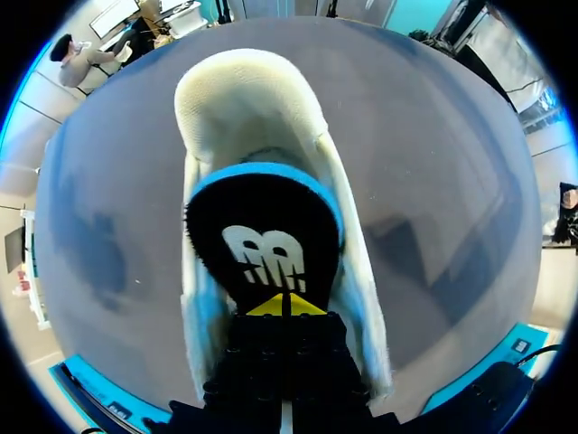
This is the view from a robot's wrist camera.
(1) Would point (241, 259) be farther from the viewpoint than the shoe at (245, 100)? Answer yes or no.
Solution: yes
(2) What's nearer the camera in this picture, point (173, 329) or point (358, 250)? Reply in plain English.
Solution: Point (358, 250) is closer.
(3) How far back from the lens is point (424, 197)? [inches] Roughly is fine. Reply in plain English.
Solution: That's 6 in.
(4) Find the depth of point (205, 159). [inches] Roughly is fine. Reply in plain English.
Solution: Estimated at 3 in.
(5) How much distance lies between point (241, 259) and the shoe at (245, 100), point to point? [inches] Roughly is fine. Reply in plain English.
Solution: The distance is about 2 in.
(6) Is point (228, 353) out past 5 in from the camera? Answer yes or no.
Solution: no
